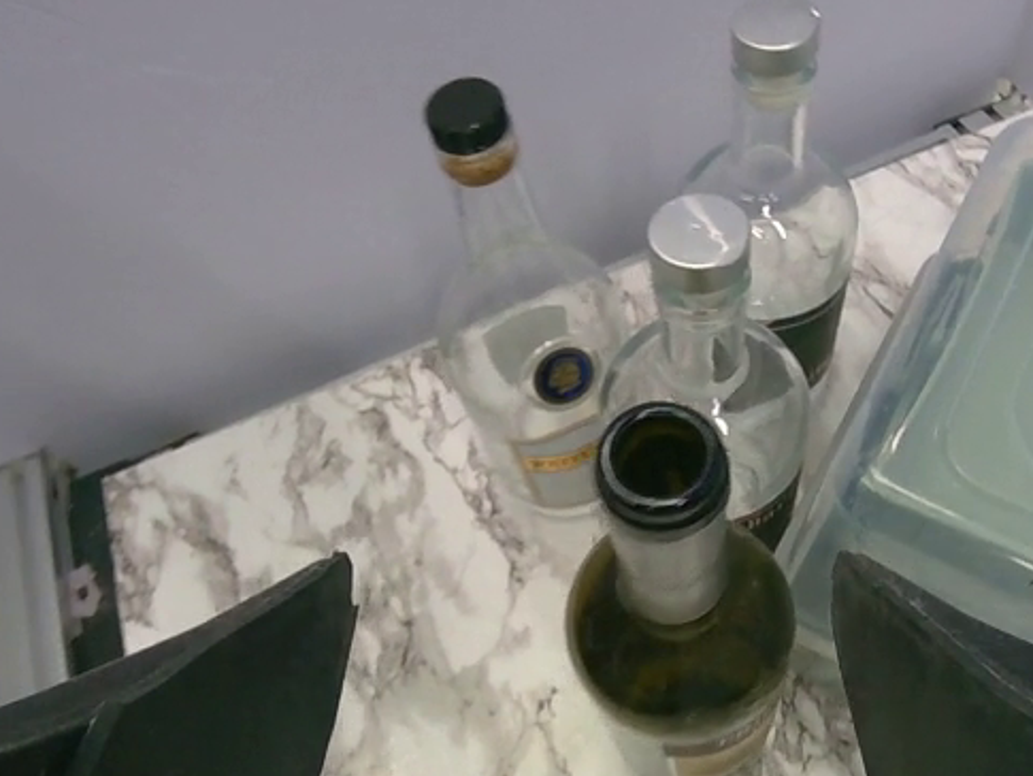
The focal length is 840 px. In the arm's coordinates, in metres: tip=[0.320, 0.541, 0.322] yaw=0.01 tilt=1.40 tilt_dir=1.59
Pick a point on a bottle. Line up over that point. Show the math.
Bottle: pixel (680, 600)
Where the gripper would land: (634, 736)
Gap right in the picture ~ 0.015 m
Gap up in the picture ~ 0.019 m
Picture right, in the arm's axes = (cos(yaw), sin(yaw)) = (cos(0.01), sin(0.01)) = (1.000, 0.010)
Picture up, in the arm's axes = (-sin(yaw), cos(yaw)) = (-0.010, 1.000)
Move = gap right * picture right + gap up * picture up = 0.015 * (1.000, 0.010) + 0.019 * (-0.010, 1.000) = (0.015, 0.019) m
New position = tip + move = (0.320, 0.541) + (0.015, 0.019) = (0.335, 0.560) m
Distance to move = sqrt(0.015**2 + 0.019**2) = 0.024 m
Lined up before the move (within 0.02 m)? 0.024 >= 0.02, so no
